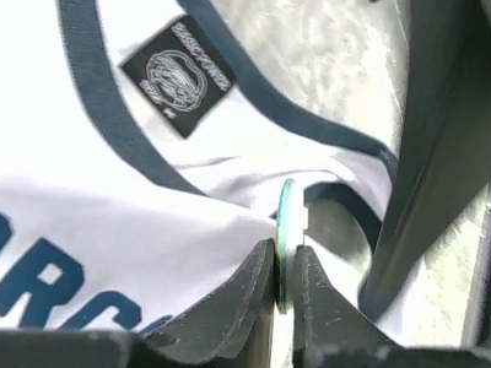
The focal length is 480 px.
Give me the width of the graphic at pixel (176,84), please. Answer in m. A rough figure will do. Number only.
0.03
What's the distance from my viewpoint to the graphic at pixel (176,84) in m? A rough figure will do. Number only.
0.21
